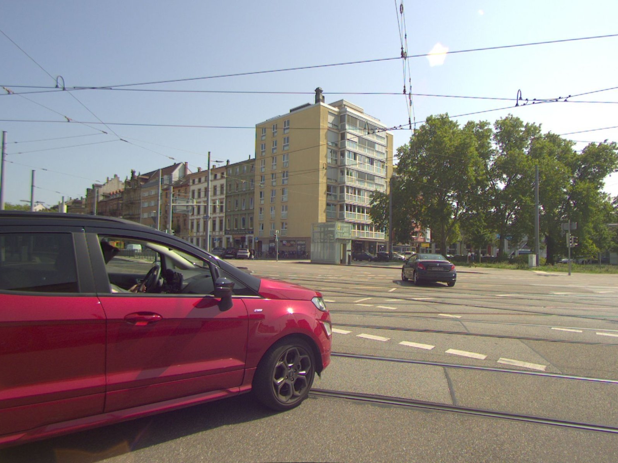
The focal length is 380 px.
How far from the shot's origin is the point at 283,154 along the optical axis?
62459mm

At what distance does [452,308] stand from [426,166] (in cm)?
4414

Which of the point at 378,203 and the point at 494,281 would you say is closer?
the point at 494,281

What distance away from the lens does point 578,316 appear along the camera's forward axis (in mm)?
8476

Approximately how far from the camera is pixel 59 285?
11.6 feet

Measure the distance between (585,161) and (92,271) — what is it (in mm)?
64335

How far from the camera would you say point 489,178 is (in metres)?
55.3

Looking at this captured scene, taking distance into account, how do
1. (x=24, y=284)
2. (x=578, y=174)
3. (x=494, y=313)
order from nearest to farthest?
(x=24, y=284)
(x=494, y=313)
(x=578, y=174)

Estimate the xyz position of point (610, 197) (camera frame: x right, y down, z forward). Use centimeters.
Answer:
(4077, -439, 5209)

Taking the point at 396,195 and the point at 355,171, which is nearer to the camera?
the point at 396,195

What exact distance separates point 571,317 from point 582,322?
0.51 m

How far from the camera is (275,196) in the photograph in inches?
2489

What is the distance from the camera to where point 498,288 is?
14748 millimetres

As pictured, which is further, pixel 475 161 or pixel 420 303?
pixel 475 161

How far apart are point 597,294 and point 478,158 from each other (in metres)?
38.8

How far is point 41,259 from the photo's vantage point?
315 centimetres

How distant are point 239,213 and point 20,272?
68884 millimetres

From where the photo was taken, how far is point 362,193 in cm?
6284

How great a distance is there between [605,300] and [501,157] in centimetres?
4066

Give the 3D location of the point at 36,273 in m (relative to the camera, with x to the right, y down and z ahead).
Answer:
(-2.27, 0.34, 3.13)

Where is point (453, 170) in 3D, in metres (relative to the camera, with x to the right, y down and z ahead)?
(18.82, -7.61, 49.94)

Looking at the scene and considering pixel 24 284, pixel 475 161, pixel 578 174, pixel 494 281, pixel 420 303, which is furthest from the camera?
pixel 578 174

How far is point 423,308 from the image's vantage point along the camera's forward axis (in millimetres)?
9197
